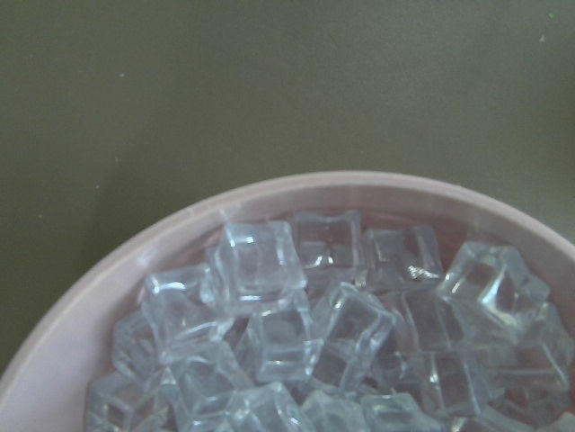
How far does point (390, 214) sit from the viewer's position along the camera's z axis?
0.13 metres

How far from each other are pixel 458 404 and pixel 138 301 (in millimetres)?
114

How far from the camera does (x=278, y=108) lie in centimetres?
20.4

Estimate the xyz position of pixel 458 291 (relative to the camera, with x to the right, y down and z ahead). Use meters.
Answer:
(0.055, 0.025, 0.134)

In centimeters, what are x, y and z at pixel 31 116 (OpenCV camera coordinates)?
(-12.1, -4.6, 19.6)

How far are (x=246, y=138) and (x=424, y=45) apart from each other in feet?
0.33

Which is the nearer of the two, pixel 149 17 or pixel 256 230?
pixel 256 230

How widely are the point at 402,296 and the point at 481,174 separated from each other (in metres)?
0.10

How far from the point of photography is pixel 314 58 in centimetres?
20.5

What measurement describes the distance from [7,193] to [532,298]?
0.22 m

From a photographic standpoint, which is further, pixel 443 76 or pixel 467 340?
pixel 443 76

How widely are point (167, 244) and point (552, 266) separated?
0.11 meters

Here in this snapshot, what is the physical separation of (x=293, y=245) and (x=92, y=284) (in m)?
0.06

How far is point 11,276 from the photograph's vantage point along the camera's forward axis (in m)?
0.20

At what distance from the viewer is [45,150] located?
0.644 ft

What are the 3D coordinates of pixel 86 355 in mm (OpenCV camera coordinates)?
(-64, 44, 131)

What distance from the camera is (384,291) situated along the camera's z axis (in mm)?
142

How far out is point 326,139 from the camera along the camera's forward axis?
0.21 metres

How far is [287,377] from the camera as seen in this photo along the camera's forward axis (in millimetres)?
143

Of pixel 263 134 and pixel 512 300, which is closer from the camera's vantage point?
pixel 512 300

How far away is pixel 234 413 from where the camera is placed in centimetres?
13.5
